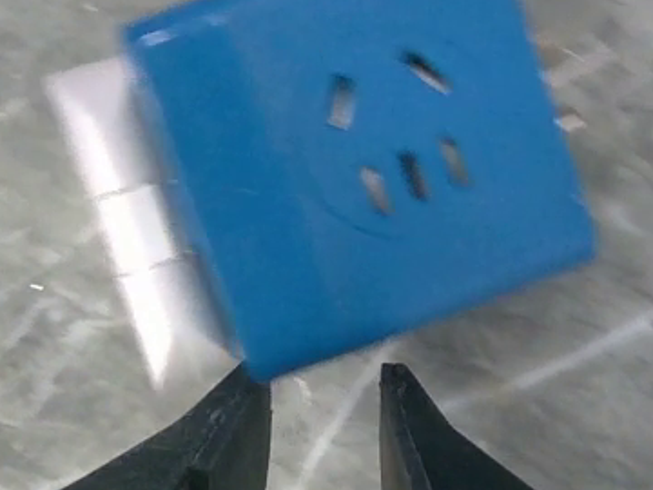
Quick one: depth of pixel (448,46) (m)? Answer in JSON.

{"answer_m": 0.118}

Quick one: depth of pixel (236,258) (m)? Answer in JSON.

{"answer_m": 0.123}

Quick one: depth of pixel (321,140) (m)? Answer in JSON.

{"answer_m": 0.120}

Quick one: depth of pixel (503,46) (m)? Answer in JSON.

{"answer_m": 0.118}

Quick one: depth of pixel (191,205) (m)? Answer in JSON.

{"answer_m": 0.122}

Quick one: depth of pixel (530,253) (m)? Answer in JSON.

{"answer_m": 0.122}

